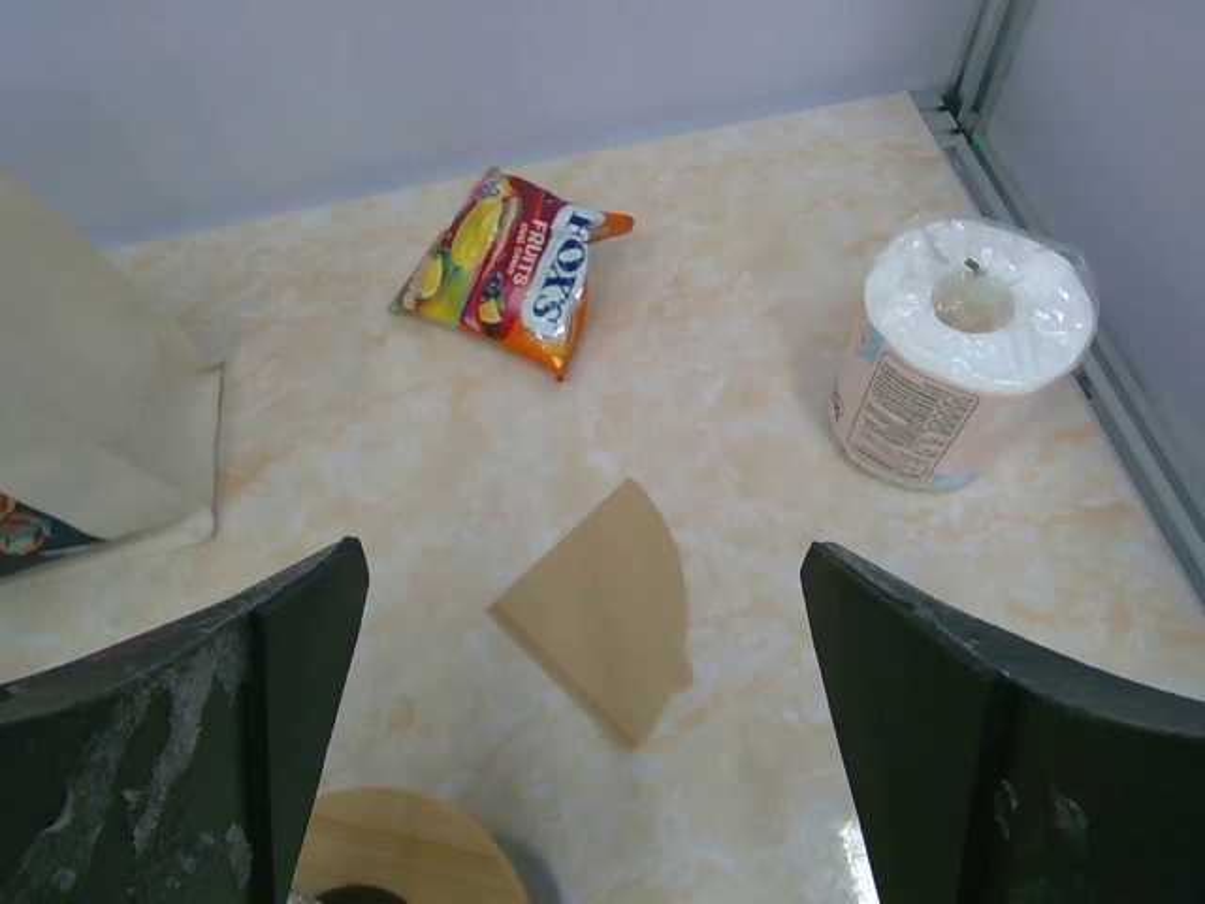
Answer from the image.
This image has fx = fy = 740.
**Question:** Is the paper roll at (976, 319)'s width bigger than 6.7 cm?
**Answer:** Yep

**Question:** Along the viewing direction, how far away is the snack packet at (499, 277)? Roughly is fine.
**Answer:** 49 cm

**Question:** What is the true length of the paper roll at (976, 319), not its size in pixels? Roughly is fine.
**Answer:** 14 cm

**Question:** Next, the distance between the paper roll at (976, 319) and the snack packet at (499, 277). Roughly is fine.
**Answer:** 29 cm

